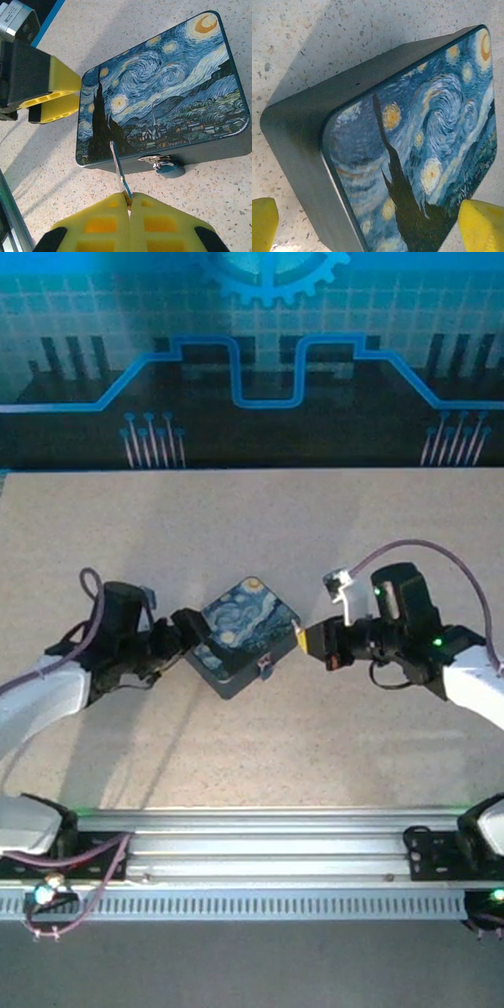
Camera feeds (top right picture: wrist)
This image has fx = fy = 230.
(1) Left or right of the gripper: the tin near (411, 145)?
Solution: Right
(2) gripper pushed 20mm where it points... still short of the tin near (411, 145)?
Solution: Yep
